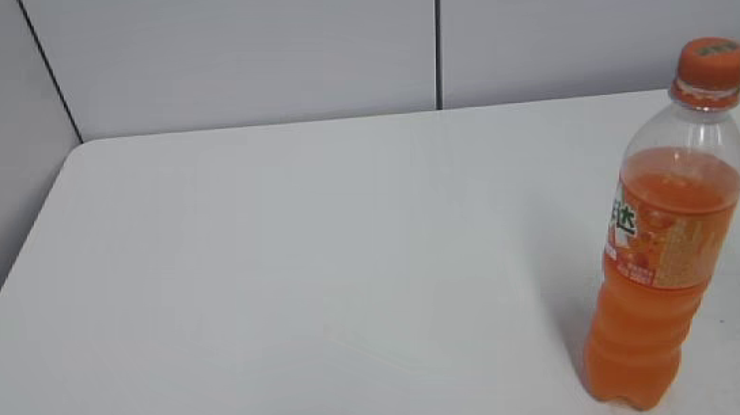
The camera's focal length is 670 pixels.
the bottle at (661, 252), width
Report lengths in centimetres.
5.8 cm

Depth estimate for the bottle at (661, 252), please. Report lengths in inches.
13.7 in

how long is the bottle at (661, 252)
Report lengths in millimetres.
221 mm

